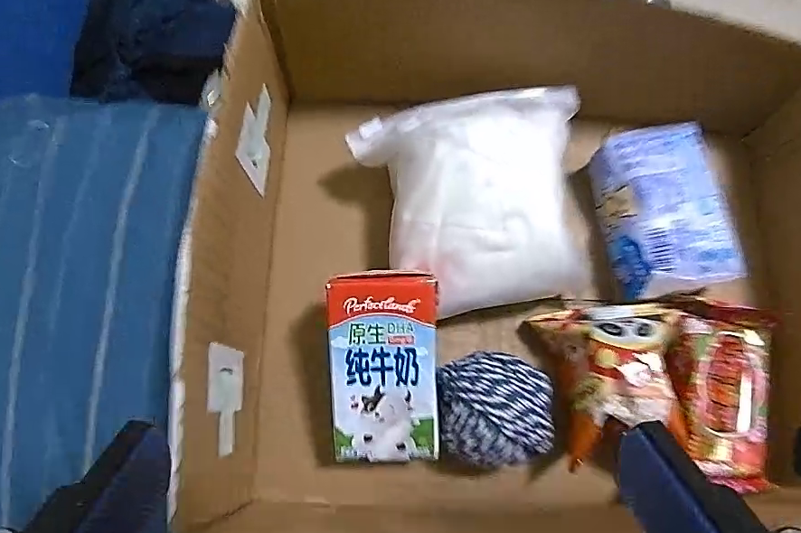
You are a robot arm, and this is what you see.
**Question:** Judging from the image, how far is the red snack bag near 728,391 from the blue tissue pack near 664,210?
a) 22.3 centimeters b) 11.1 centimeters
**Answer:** b

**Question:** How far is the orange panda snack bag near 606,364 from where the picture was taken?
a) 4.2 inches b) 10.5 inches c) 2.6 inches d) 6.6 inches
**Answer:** b

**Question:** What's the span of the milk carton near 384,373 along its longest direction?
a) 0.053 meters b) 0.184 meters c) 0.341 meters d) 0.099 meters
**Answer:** d

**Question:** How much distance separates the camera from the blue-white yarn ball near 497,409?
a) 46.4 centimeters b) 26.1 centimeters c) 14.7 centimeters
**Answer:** b

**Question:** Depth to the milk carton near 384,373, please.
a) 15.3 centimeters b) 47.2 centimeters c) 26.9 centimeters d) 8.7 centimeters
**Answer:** c

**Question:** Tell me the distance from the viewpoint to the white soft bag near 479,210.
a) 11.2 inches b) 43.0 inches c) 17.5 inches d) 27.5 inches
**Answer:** a

